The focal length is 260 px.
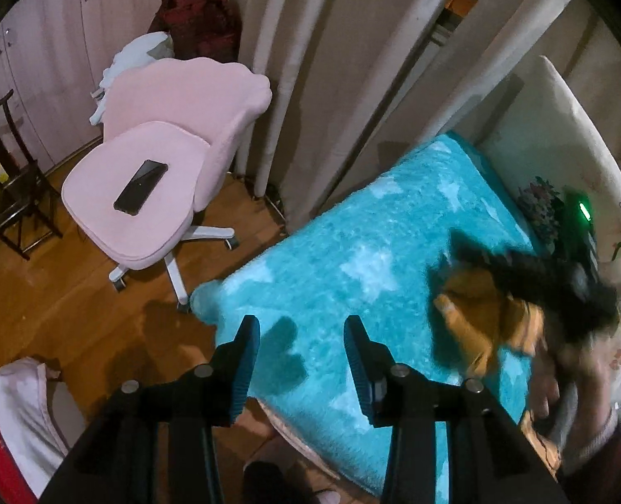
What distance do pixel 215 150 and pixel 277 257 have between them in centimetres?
39.9

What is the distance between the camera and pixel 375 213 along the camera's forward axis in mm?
240

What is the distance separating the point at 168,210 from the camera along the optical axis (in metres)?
0.53

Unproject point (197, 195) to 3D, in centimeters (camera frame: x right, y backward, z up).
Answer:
(-26.6, -55.3, 13.5)

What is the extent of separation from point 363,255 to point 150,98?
75.1 cm

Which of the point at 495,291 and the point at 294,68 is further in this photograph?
the point at 294,68

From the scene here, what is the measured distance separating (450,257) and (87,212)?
29.20 inches

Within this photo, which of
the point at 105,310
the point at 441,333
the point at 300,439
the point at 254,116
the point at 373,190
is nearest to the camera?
the point at 300,439

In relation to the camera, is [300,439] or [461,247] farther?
[461,247]

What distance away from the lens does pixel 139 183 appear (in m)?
0.52

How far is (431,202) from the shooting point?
0.26 meters

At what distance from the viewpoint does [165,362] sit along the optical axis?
739 mm

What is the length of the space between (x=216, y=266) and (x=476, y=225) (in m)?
0.89

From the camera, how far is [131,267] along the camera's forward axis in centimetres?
48.1

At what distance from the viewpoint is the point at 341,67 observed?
45.2 centimetres

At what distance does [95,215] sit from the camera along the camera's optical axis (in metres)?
0.46

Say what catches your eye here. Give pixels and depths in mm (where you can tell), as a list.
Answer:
- dark wooden chair (10, 170)
- blanket (368, 267): 215 mm
- flowered pillow (554, 152)
- bunched sleeve (471, 325): 199 mm
- pink swivel chair (148, 176): 539 mm

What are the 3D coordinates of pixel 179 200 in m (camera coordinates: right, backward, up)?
(-0.312, -0.545, 0.124)
